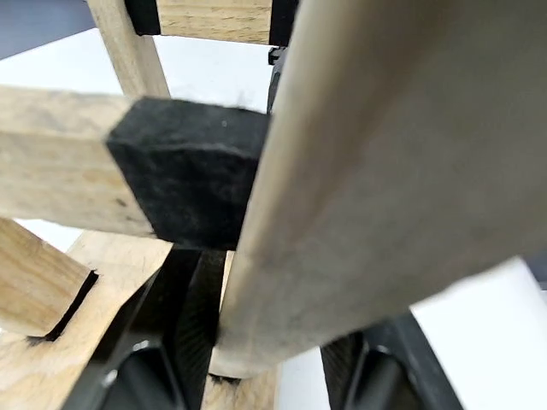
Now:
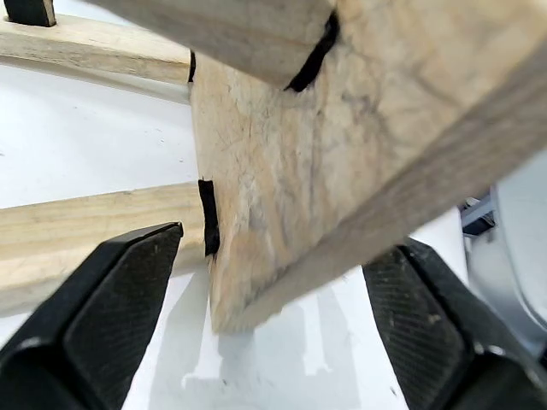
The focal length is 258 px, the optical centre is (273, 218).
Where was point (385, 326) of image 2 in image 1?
on the gripper
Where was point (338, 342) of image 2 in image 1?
out of view
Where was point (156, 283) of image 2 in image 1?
on the gripper
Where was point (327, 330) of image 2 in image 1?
out of view
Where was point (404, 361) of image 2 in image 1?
on the gripper
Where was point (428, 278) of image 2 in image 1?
on the gripper
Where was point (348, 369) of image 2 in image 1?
out of view
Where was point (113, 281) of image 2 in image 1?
on the gripper
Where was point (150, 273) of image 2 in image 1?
on the gripper
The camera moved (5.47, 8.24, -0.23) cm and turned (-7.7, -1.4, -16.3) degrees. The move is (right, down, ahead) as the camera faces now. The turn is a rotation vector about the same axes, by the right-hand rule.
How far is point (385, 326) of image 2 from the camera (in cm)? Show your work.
In image 1: it moves with the camera, so can't triangulate
Depth by eye ≈ 7.4 cm
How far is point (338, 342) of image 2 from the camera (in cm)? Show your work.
In image 1: out of view, so can't triangulate
Depth by eye ≈ 14.6 cm
